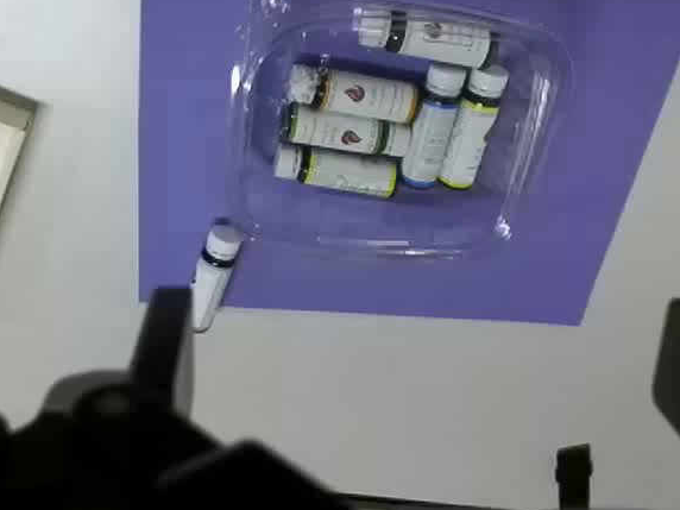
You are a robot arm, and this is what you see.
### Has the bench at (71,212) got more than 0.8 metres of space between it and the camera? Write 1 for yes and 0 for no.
0

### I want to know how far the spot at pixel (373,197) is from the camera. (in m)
About 0.59 metres

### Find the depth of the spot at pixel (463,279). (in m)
About 0.65 metres

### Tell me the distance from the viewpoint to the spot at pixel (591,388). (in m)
About 0.73 metres

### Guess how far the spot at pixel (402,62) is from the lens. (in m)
About 0.53 metres

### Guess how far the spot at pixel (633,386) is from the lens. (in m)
About 0.74 metres

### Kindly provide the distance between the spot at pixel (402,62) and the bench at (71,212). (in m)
About 0.24 metres

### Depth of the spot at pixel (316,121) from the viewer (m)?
About 0.53 metres

